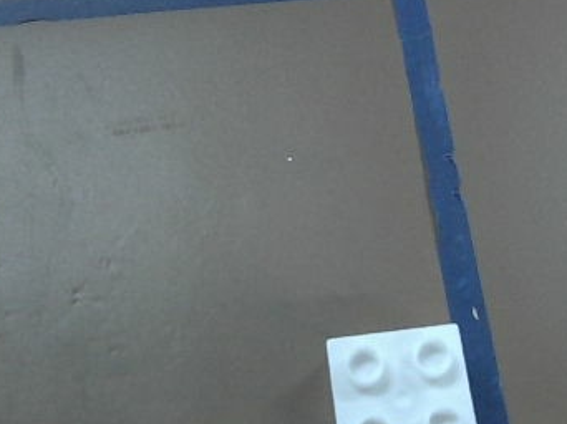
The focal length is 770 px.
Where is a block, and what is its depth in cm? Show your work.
Location: (398, 381)
Endpoints: (336, 410), (469, 393)
Span in the image = √((469 − 336)² + (410 − 393)²) = 134 px
Real span ≈ 3.1 cm
Distance from the camera = focal length × real span / span in the image = 770 × 3.1 / 134 = 17.8 cm
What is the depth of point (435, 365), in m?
0.180
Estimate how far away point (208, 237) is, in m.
0.212
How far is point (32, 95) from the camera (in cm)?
22.7
